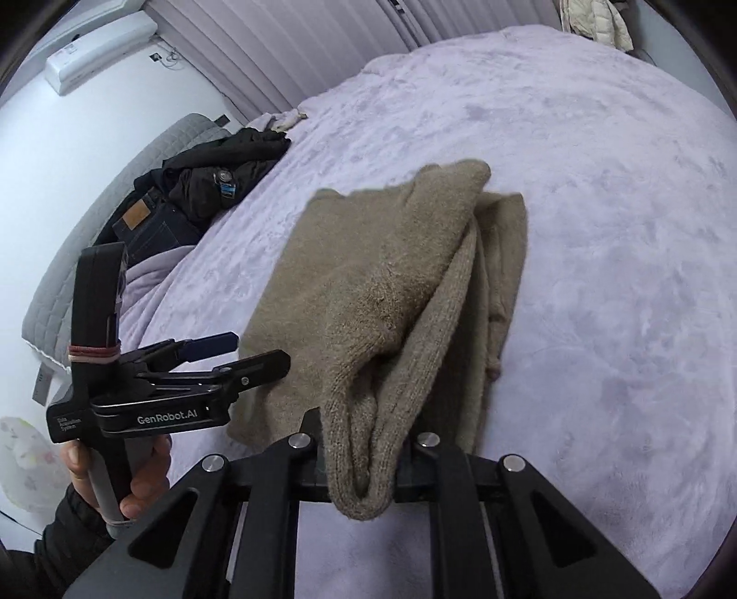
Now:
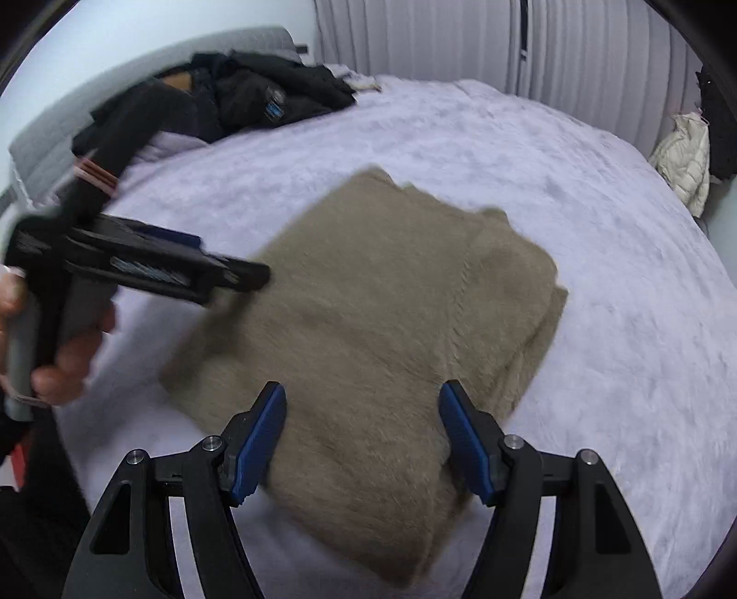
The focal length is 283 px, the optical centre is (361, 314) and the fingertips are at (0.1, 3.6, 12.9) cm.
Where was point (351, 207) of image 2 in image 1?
[309, 231]
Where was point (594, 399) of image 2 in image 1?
[590, 273]
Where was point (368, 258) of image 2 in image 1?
[333, 261]
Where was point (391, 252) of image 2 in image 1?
[349, 247]
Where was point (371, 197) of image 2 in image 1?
[322, 214]
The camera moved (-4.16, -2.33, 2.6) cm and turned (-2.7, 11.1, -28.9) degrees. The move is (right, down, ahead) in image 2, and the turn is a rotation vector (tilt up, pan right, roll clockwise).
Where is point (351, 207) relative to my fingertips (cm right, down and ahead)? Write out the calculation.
Same point in image 1: (309, 231)
Lens distortion: small
Corrected for the turn = (309, 231) rotated by (2.7, -11.1, 28.9) degrees = (305, 183)
Parallax in x = 305 - 351 = -46 px
Pixels from centre = 305 - 361 = -56 px
Depth = (focal length * move right - pixels from centre * move ahead) / parallax = (283 * (-4.16) - (-56) * 2.6) / (-46) = (-1177.28 - (-145.6)) / (-46) = -1031.68 / (-46) = 22.4 cm
Right of the camera ≈ -0.8 cm
Down from the camera ≈ -8.9 cm
Offset = (right, down, depth) - fingertips = (-0.8, -8.9, 22.4) - (0.1, 3.6, 12.9) = (-0.9, -12.5, 9.5) cm
If I closed now, would that point be between the fingertips? no
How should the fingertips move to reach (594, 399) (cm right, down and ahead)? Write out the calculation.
Same point in image 1: (590, 273)
Lens distortion: too large to triangulate
Estimated depth ≈ 13.4 cm
Right of the camera ≈ 15.5 cm
Down from the camera ≈ 5.7 cm
Offset = (right, down, depth) - fingertips = (15.5, 5.7, 13.4) - (0.1, 3.6, 12.9) = (15.4, 2.1, 0.5) cm
If I closed now, would that point be between the fingertips? no
